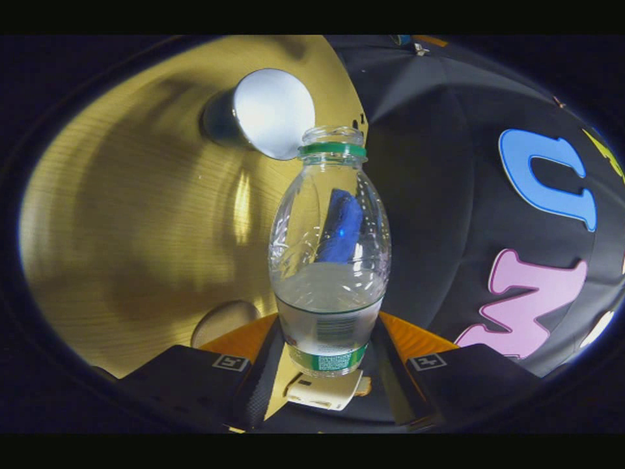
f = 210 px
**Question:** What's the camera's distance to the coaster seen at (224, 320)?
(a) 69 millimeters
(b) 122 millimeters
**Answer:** b

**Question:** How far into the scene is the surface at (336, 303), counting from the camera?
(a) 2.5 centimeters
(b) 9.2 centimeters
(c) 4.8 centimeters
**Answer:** b

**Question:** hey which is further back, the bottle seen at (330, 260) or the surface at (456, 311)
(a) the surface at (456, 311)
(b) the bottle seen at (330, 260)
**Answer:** a

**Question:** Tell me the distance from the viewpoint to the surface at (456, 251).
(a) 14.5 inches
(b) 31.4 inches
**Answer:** a

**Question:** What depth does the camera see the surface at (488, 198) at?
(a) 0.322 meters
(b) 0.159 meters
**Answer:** a

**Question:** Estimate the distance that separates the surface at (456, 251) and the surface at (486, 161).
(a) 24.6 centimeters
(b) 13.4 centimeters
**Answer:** a

